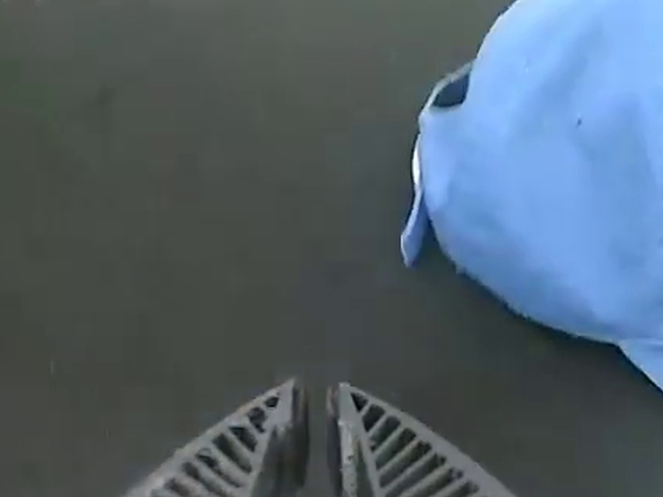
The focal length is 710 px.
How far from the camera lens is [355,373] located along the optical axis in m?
0.28

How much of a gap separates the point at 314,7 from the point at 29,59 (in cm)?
14.9

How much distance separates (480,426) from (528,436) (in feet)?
0.06

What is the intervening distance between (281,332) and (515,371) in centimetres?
9.7

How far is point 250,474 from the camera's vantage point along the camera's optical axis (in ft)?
0.34

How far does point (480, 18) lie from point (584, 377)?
221 millimetres

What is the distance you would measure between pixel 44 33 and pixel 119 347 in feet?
0.60

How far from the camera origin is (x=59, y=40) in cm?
37.0

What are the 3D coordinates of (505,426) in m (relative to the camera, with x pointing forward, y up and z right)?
(0.275, -0.070, 0.068)

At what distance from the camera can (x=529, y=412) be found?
279mm

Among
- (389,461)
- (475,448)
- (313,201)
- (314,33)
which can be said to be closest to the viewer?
(389,461)

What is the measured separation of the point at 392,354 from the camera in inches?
11.29

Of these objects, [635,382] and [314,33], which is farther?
[314,33]

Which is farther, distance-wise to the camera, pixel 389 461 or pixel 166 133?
pixel 166 133

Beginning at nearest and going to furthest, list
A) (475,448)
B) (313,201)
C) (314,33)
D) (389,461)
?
1. (389,461)
2. (475,448)
3. (313,201)
4. (314,33)

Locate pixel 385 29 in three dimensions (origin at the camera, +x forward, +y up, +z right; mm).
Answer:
(395, 119, 30)

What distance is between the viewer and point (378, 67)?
1.239 ft

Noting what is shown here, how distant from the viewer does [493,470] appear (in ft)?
0.87

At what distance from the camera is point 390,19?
0.40 m

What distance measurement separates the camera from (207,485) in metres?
0.10

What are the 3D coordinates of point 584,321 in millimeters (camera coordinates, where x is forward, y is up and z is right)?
(280, -29, 101)

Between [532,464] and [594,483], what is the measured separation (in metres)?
0.02

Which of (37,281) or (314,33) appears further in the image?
(314,33)
